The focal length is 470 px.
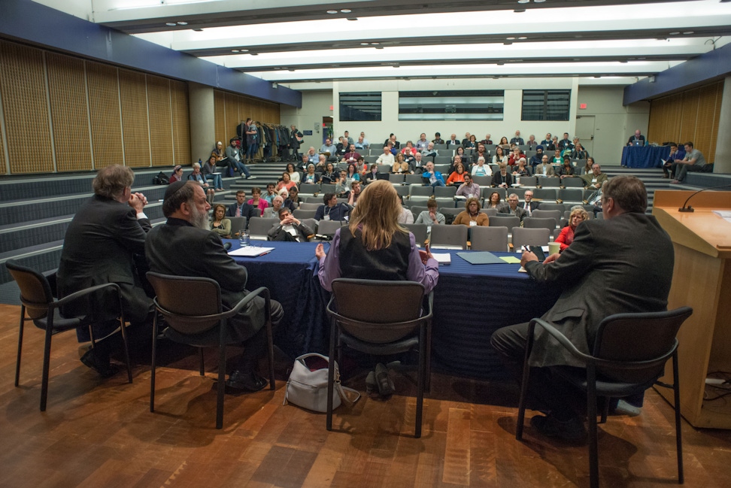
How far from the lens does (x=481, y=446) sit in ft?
7.70

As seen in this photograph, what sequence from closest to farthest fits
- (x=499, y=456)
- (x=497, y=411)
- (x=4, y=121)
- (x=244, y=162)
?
1. (x=499, y=456)
2. (x=497, y=411)
3. (x=4, y=121)
4. (x=244, y=162)

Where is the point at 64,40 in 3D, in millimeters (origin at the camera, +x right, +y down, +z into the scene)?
(-5108, -3443, 7918)

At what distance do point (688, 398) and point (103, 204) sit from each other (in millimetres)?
3570

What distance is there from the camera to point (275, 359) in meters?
3.33

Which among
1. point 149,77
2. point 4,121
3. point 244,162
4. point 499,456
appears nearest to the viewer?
point 499,456

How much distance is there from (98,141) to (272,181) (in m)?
4.79

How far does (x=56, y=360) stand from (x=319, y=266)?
2014 mm

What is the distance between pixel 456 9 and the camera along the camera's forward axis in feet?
24.5

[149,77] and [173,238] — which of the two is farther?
[149,77]

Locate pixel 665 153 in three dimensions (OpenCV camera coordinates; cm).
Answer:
(920, -276, 1430)

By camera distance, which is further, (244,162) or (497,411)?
(244,162)

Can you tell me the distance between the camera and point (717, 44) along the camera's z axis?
34.8 feet

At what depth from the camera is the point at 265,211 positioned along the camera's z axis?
754 cm

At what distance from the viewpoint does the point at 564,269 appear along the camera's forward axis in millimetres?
2246

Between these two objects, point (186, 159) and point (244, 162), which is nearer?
point (186, 159)

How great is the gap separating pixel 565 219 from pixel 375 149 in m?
9.45

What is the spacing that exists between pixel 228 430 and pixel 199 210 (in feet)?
3.99

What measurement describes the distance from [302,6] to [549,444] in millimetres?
7118

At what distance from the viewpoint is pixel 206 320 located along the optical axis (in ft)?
8.04

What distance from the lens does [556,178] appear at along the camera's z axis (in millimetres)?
10945

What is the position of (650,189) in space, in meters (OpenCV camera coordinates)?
(7.65, -1.48, 12.55)

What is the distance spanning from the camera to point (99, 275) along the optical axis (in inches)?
113
